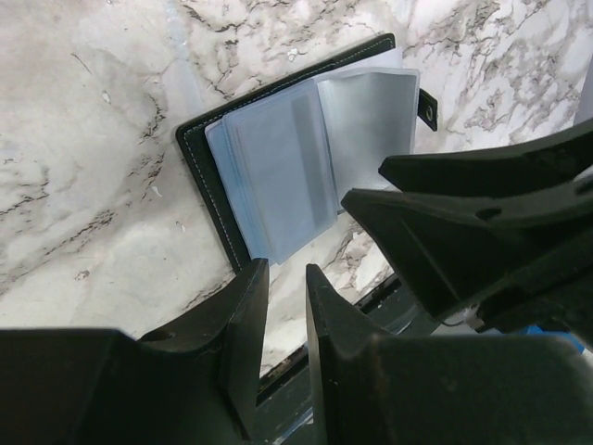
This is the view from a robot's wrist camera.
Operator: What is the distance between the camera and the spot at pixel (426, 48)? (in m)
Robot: 0.268 meters, roughly.
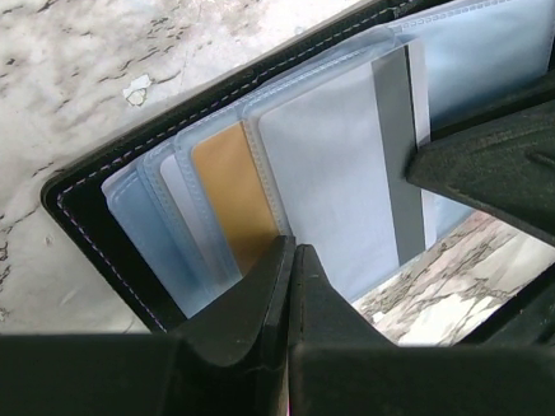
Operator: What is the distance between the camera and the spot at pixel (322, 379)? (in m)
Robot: 0.031 meters, roughly.
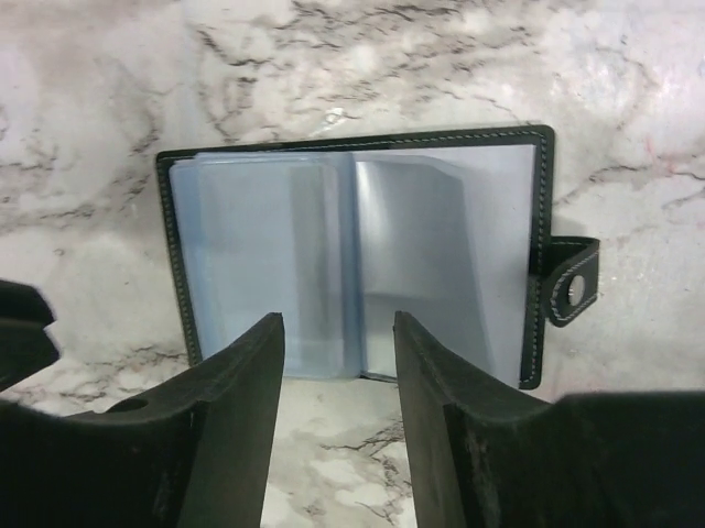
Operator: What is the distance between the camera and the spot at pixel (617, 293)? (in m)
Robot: 0.165 meters, roughly.
